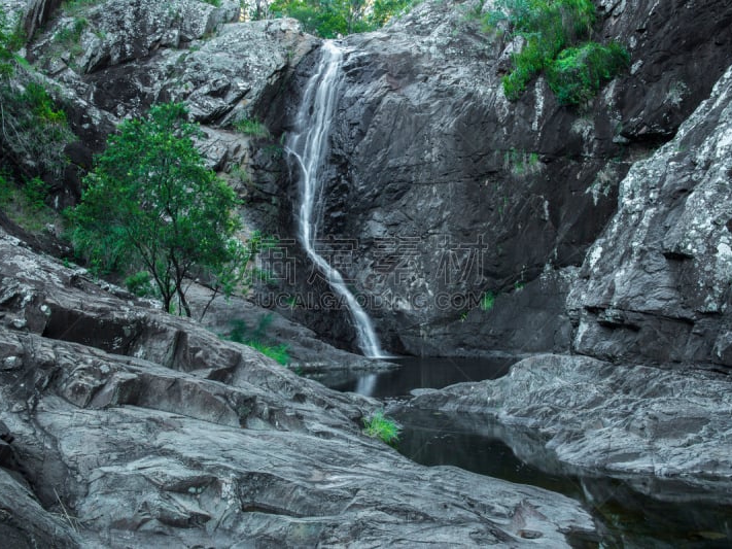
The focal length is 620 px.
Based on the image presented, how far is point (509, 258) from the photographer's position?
2092 cm

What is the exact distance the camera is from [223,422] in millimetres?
6988

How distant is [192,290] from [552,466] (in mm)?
13386

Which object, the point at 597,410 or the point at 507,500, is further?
the point at 597,410

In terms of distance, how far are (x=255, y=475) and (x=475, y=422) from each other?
6822 millimetres

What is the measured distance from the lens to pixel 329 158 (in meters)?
23.9

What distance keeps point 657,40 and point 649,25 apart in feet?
2.11

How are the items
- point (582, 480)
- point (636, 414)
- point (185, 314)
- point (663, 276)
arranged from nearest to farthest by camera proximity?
point (582, 480) < point (636, 414) < point (663, 276) < point (185, 314)

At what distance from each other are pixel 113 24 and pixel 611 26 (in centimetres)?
1913

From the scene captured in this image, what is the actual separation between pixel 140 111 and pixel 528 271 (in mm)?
15948

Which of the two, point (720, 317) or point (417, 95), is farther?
point (417, 95)

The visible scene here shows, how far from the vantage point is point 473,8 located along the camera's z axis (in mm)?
25652

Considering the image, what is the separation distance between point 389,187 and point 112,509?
19.2 m

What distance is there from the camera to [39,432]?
5.29 metres

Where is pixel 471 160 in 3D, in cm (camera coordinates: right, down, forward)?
(370, -403, 2182)

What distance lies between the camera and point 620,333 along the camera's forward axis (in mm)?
11668

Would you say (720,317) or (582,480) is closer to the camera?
(582,480)

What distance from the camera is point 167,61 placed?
25.3 meters

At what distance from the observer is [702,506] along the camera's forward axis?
6.30 metres

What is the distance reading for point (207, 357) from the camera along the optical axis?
345 inches

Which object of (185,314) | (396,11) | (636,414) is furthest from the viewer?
(396,11)

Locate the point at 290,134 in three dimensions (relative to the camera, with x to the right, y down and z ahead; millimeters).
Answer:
(-3063, -5705, 25195)

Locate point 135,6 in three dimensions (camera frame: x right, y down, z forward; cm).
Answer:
(-970, -1126, 2601)
